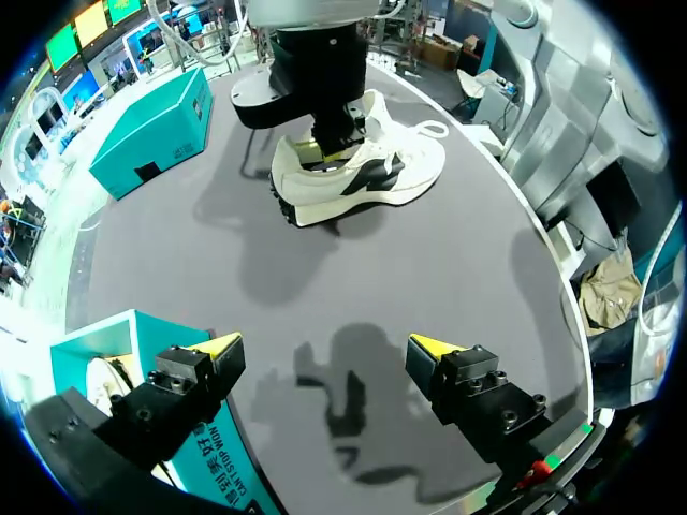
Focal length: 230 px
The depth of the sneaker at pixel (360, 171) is 26.8cm.
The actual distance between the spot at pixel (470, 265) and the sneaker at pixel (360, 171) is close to 21.3cm.
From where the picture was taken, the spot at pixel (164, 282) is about 29.2cm away.
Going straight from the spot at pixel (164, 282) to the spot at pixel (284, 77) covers 34.0cm.
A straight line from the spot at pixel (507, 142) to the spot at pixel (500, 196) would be 51.7cm long.
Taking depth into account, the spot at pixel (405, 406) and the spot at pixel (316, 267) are 21.6cm apart.
